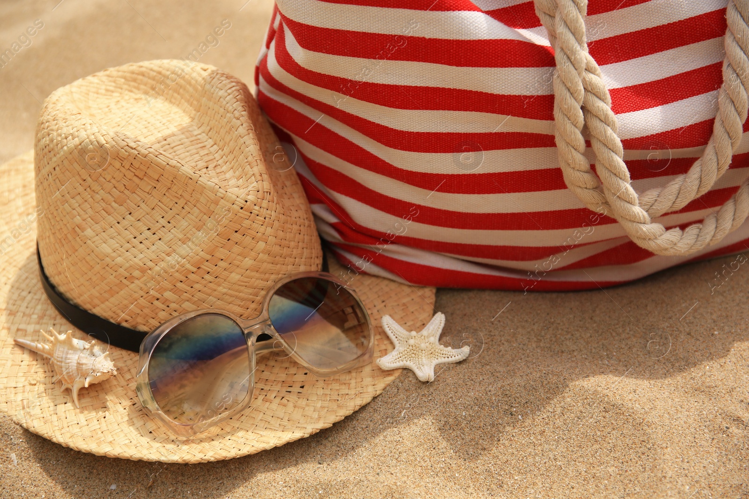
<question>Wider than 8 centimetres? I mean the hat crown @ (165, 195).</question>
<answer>yes</answer>
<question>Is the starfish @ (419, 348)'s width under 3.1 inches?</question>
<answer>yes</answer>
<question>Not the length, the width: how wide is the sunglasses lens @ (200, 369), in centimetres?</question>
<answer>6.5 centimetres</answer>
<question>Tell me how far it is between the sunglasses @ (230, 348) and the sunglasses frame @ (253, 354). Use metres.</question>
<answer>0.013 metres</answer>
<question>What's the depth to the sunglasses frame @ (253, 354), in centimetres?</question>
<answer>38.4 centimetres</answer>
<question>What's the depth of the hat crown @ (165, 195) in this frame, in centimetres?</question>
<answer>37.6 centimetres</answer>
